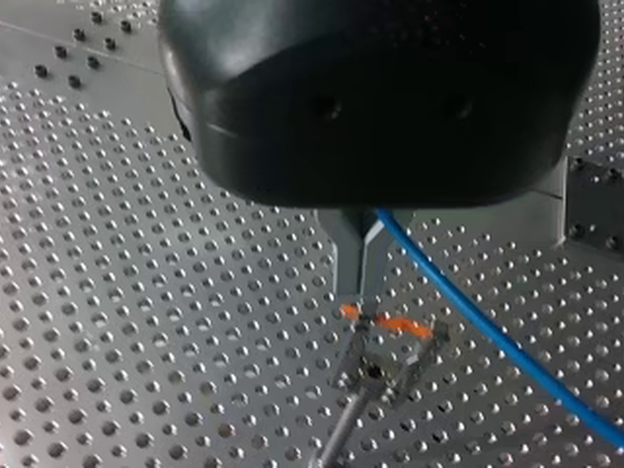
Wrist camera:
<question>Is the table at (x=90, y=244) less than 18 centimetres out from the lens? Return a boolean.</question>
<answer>false</answer>
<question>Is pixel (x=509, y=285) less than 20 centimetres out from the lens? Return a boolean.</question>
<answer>false</answer>
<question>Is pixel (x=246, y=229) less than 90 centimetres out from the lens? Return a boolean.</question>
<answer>true</answer>
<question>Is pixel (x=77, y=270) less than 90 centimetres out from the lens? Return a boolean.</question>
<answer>true</answer>
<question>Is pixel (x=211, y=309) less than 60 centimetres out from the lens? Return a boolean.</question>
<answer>true</answer>
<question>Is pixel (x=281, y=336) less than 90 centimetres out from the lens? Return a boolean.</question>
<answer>true</answer>
